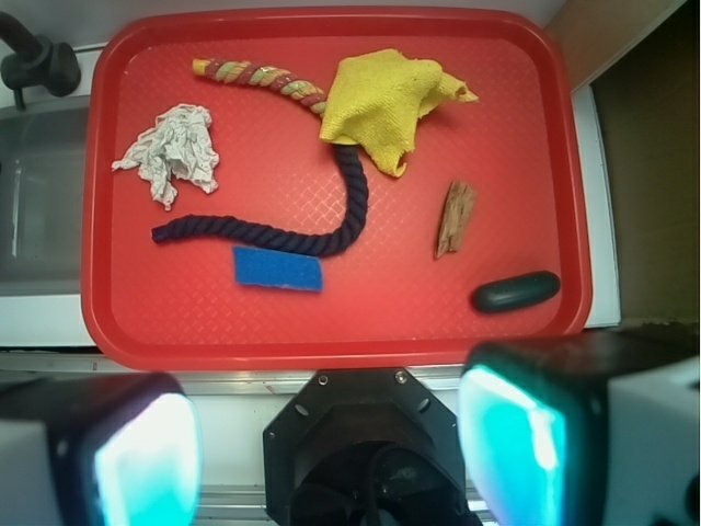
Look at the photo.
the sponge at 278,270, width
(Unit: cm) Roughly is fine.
roughly 3 centimeters

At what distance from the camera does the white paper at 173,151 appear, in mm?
roughly 281 millimeters

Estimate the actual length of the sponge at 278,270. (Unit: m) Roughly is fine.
roughly 0.07 meters

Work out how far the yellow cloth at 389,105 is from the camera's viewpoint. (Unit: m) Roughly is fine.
roughly 0.26 meters

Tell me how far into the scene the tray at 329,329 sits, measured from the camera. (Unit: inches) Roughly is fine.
roughly 12 inches

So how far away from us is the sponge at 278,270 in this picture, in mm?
roughly 287 millimeters

